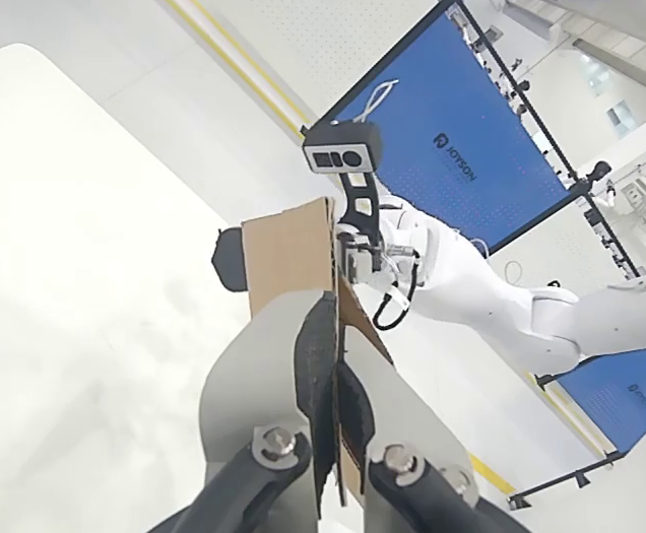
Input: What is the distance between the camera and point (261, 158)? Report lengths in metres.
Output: 2.56 m from the camera.
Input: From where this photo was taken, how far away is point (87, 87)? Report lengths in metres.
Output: It's 1.81 m away.
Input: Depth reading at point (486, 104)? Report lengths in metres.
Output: Looks like 3.07 m.
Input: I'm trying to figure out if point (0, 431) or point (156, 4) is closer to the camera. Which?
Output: Point (0, 431) is closer.
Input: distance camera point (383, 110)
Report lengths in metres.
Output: About 3.17 m.
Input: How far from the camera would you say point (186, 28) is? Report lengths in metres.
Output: The camera is 2.76 m from point (186, 28).
